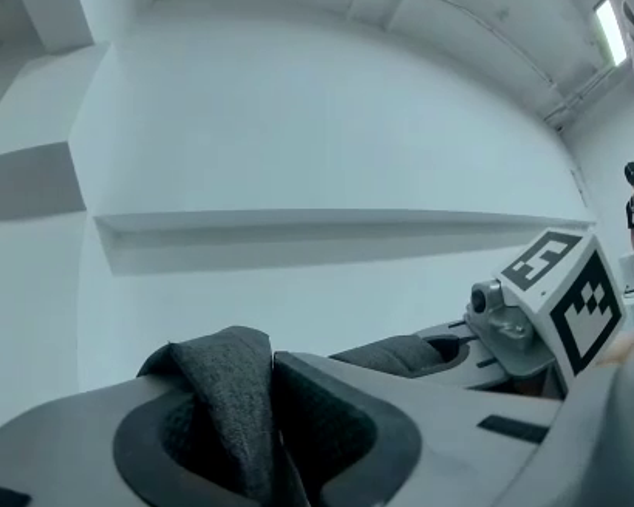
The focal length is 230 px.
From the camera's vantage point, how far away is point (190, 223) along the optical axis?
683 mm

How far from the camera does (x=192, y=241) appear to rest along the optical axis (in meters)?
0.74

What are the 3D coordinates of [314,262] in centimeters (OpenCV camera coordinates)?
(-0.8, 3.2, 88.6)

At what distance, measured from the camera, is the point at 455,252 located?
1.18m

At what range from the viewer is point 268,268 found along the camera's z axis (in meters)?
0.82

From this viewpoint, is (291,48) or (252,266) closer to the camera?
(252,266)

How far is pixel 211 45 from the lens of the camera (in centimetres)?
86.1

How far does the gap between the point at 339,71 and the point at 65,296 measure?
5.025 feet

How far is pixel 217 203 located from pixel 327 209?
361mm

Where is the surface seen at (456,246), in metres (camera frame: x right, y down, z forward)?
(0.731, -0.031, 1.190)

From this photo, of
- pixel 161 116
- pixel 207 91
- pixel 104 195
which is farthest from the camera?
pixel 207 91

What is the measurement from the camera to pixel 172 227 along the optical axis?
27.10 inches

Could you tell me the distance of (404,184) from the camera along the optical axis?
958 millimetres

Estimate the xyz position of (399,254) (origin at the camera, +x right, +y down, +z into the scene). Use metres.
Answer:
(0.362, 0.005, 1.038)

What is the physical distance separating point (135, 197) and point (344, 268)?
30.62 inches

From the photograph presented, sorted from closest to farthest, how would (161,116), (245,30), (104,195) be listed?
(104,195), (161,116), (245,30)

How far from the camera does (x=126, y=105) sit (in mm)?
620

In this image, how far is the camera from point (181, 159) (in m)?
0.65

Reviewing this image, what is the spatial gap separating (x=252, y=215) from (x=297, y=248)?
8.89 inches

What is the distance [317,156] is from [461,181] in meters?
0.81

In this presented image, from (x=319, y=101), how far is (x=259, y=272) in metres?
0.80

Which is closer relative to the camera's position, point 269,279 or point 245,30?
point 269,279

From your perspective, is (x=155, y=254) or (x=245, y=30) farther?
(x=245, y=30)
